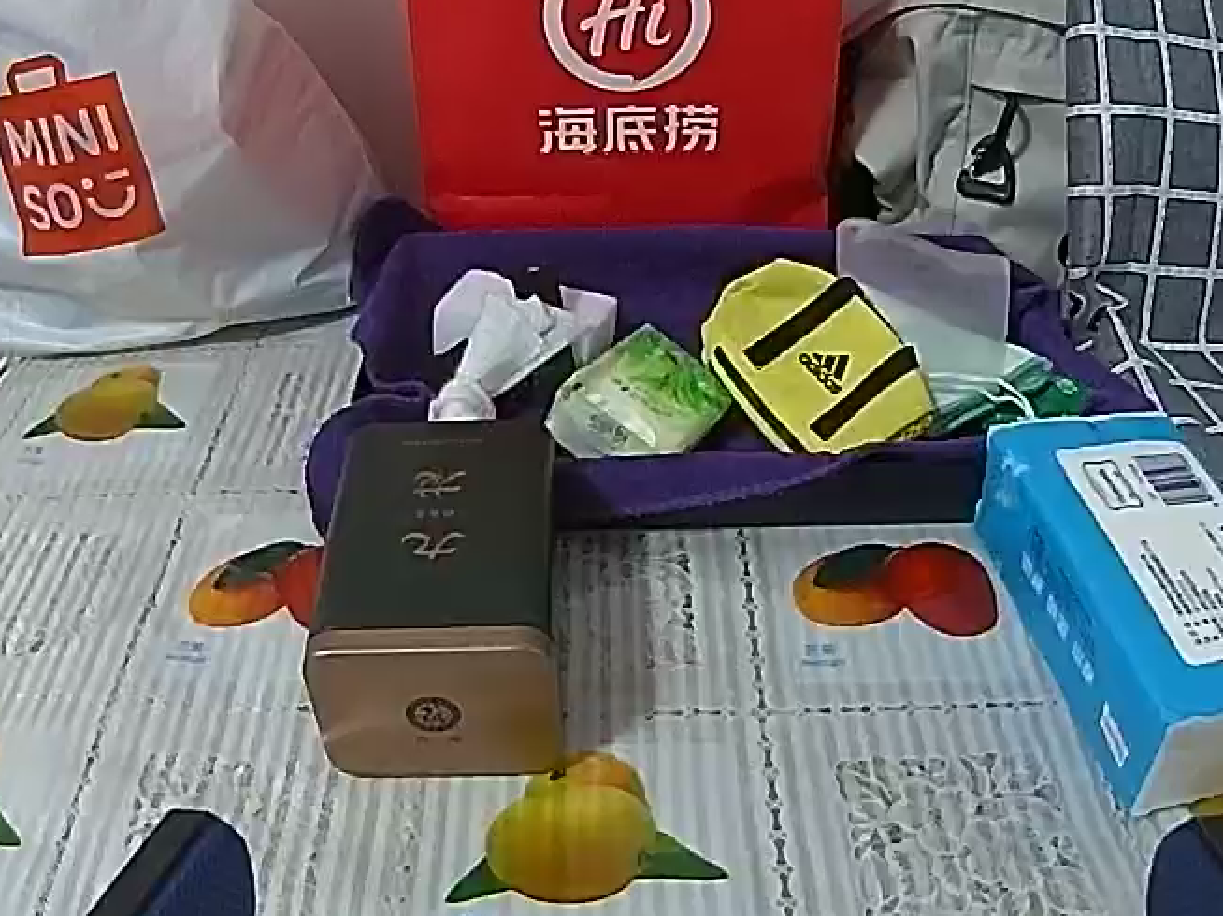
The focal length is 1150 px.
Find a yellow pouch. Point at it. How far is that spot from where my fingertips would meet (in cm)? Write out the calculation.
Where the fingertips would meet: pixel (699, 805), depth ≈ 13.1 cm
Yellow pouch: pixel (816, 363), depth ≈ 51.3 cm
Forward = object depth - fingertip depth = 51.3 - 13.1 = 38.2 cm
Right of the fingertips ≈ 5.2 cm
Down from the fingertips ≈ -9.9 cm
Distance = √(forward² + right² + down²) = √(38.2² + 5.2² + (-9.9)²) = 39.8 cm
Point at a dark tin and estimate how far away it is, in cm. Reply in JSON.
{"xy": [438, 589], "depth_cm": 36.1}
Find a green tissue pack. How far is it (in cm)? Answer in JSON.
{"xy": [640, 397], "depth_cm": 50.3}
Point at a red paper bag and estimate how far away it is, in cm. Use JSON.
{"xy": [623, 10], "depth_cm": 54.7}
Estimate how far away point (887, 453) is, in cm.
46.0
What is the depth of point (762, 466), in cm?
46.3
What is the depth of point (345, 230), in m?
0.588
